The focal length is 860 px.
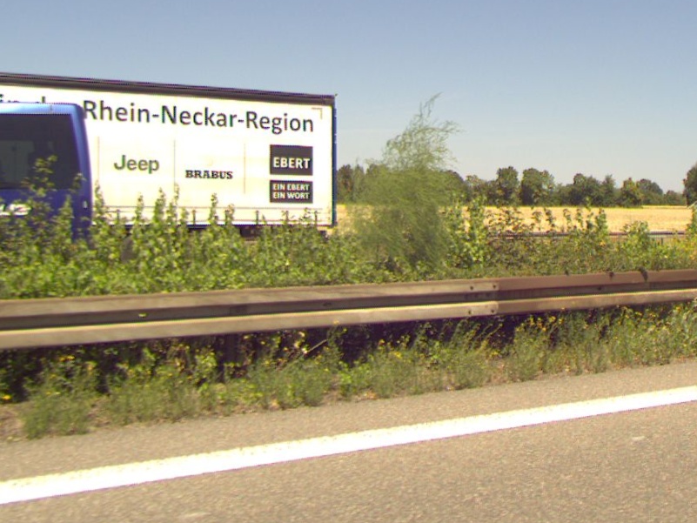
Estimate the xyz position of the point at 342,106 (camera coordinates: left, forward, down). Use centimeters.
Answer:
(12, 2038, -357)

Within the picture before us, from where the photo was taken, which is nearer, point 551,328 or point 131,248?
point 131,248

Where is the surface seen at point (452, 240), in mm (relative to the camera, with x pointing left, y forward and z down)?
(-1012, 8285, -195)

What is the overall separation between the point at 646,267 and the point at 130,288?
4556 mm

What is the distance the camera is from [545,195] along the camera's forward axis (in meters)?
8.66

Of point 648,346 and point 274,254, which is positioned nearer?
point 274,254

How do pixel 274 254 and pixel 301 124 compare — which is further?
pixel 301 124

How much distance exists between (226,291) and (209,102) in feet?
44.6

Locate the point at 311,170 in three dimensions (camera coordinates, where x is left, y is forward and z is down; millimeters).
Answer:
(832, 20066, -2035)

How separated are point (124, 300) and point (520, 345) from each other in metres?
3.05

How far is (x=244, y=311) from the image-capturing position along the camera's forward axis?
622 centimetres

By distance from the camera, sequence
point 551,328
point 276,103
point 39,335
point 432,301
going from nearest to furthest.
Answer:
point 39,335 < point 432,301 < point 551,328 < point 276,103

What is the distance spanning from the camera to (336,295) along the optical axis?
21.4ft

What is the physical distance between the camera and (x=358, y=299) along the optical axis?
6.55m

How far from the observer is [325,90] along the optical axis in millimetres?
20017

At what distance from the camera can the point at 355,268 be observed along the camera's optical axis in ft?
22.5

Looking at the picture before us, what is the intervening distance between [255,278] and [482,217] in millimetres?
3036

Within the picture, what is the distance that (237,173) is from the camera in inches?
763

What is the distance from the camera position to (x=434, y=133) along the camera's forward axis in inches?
291

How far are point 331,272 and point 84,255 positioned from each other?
1.75m

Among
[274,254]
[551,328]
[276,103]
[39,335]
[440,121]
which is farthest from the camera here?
[276,103]

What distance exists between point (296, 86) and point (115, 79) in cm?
401

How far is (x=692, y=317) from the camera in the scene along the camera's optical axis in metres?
7.48
